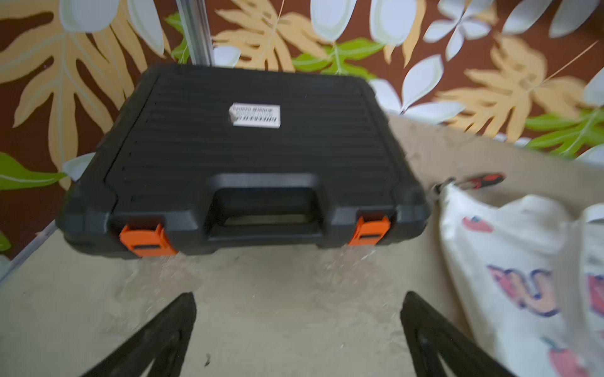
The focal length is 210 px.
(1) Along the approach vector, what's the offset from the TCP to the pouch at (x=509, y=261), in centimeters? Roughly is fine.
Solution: It's 12 centimeters.
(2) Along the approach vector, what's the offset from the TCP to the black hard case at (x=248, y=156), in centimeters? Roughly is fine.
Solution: It's 16 centimeters.
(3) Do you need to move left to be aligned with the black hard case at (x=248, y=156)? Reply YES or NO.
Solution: YES
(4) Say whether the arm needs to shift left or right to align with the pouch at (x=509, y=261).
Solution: That's right.
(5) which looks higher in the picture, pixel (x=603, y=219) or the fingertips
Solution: Pixel (x=603, y=219) is higher in the picture.
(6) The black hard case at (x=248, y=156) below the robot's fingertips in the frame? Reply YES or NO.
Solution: NO.
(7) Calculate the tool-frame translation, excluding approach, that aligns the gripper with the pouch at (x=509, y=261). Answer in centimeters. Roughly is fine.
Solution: It's 24 centimeters to the right and 10 centimeters down.
